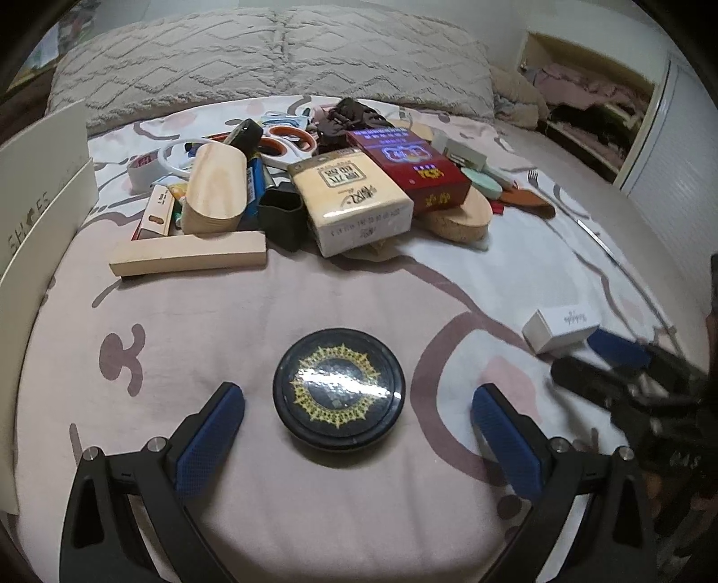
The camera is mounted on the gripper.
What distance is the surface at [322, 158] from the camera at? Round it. 16 cm
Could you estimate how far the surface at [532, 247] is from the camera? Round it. 21 cm
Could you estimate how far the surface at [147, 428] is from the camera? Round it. 8 cm
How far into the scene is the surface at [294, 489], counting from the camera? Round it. 8 cm
